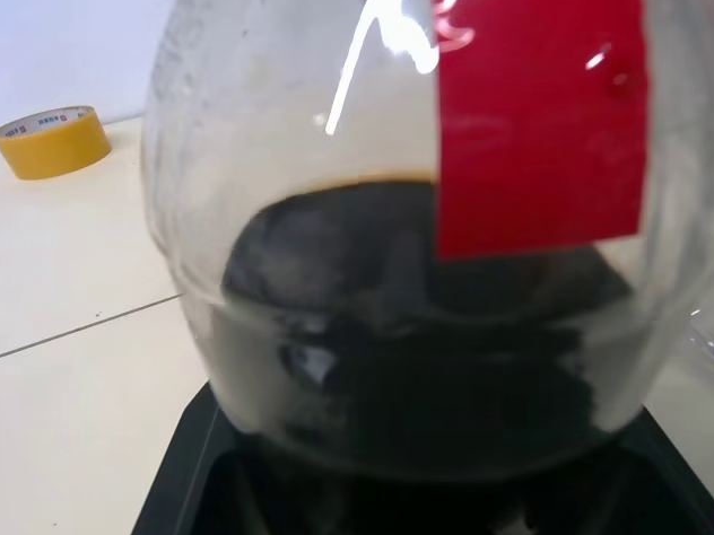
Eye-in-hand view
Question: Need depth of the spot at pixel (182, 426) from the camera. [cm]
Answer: 6.8 centimetres

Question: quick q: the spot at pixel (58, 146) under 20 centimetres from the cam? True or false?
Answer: False

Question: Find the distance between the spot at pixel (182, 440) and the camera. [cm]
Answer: 6.6 centimetres

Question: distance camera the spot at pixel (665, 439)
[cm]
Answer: 6.8 centimetres

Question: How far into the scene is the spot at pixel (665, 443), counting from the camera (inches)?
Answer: 2.7 inches

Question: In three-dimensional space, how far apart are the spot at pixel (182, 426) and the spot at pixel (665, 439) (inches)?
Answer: 2.9 inches

